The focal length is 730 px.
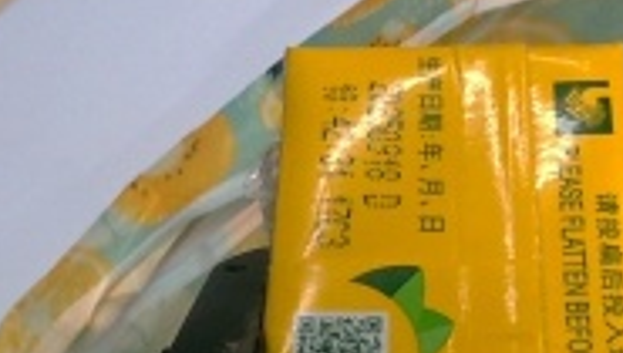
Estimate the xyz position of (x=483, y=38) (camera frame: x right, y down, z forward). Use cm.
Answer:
(5.6, -4.5, 24.0)

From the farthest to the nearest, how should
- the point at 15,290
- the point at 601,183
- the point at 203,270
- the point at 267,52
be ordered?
1. the point at 267,52
2. the point at 15,290
3. the point at 203,270
4. the point at 601,183

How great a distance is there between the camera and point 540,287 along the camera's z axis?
0.262 ft

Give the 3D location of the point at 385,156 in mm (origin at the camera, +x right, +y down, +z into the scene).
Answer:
(9, -2, 89)

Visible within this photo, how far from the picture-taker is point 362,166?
0.09 m

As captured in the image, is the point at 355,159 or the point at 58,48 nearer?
the point at 355,159

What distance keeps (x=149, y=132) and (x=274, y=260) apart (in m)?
0.21

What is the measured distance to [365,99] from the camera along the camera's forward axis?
3.66 inches

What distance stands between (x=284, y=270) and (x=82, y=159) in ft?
0.71

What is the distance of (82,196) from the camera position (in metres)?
0.28

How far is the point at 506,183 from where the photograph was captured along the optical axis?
3.38 inches

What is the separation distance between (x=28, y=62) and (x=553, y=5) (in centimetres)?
20.4

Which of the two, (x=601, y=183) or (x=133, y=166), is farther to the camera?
(x=133, y=166)

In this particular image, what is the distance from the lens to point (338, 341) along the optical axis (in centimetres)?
7.9

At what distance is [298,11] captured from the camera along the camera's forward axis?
0.29 m

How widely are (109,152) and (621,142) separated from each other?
22.5 cm

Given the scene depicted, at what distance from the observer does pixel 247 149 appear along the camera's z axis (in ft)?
0.79
